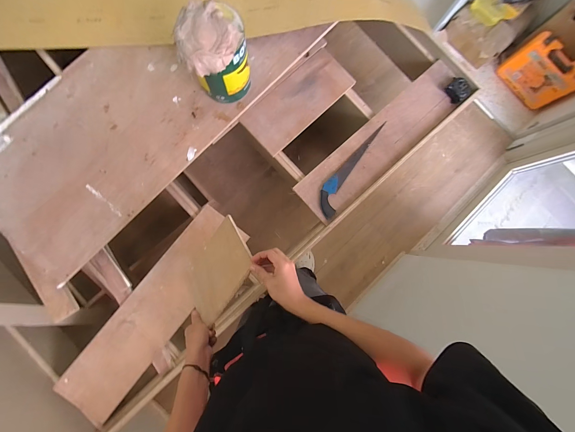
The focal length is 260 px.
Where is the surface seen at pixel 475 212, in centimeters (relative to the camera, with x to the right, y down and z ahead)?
(109.3, -1.9, 150.6)

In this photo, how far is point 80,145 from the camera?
81.5 cm

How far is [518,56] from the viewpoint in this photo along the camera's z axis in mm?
1436

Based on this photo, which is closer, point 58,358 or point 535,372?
point 535,372

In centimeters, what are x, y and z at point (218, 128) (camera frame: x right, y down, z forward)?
(-22.6, -28.8, 84.4)

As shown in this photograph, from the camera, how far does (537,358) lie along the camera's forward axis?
588mm

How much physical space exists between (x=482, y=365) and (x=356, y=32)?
175.2 cm

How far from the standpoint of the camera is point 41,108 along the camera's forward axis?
2.678 ft

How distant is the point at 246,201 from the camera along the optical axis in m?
1.481

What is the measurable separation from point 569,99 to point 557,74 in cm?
14.2

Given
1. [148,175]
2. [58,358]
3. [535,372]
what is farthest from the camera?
[58,358]

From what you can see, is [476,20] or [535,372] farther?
[476,20]

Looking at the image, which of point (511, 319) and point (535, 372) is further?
point (511, 319)

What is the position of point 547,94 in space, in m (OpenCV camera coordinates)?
(1.422, -0.666, 1.430)

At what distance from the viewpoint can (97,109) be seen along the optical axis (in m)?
0.823

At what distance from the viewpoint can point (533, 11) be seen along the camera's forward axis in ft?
4.774

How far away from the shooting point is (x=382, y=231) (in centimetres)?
147.4

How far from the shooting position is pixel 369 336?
40.6 cm

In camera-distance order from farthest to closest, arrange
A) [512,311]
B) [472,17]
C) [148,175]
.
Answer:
[472,17]
[148,175]
[512,311]

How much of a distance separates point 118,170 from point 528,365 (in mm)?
1231

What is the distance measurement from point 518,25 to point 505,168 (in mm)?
836

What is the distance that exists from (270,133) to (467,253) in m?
1.119

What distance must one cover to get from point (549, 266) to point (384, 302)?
57.6 cm
